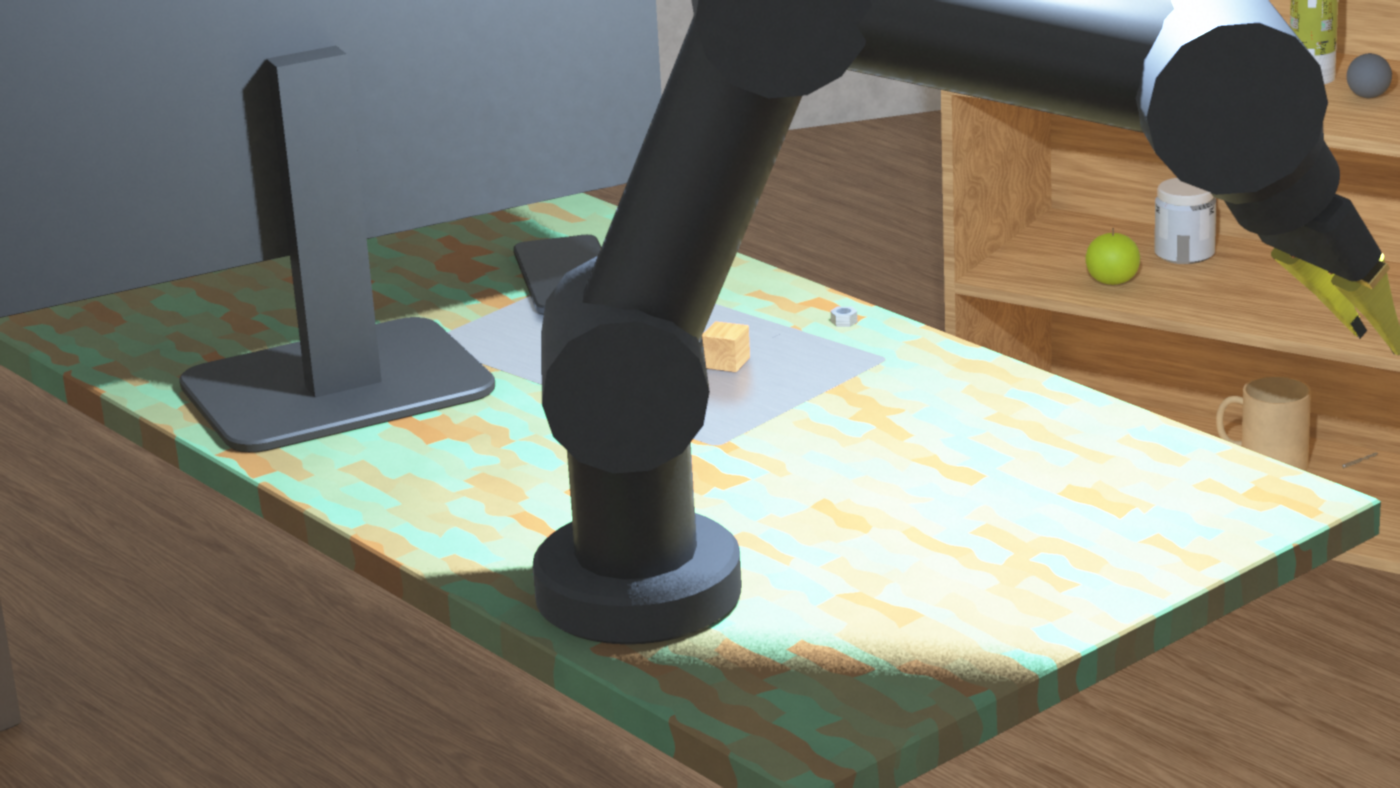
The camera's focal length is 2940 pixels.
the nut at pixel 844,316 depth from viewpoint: 239 cm
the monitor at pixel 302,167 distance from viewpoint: 222 cm
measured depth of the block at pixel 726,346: 232 cm
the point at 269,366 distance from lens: 236 cm
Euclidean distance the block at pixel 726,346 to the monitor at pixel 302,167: 36 cm
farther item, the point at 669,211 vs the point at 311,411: the point at 311,411
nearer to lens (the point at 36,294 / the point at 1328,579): the point at 36,294
